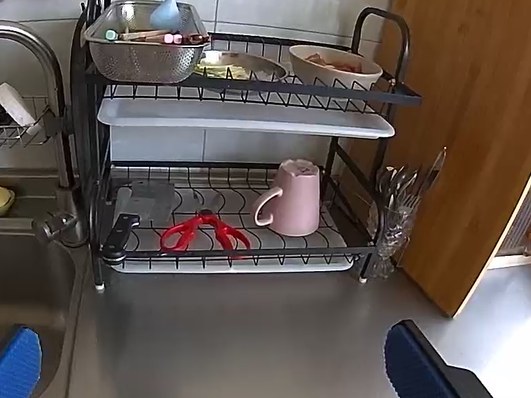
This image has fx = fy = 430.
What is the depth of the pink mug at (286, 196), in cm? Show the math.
Physical size ≈ 11.7 cm
Opposite edges: (286, 160), (286, 235)
Apparent size = 235 - 160 = 75 px
Distance = focal length × physical size / apparent size = 430 × 11.7 / 75 = 67.1 cm
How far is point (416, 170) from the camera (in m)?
0.562
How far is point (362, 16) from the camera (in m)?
0.616
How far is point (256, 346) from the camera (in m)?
0.525
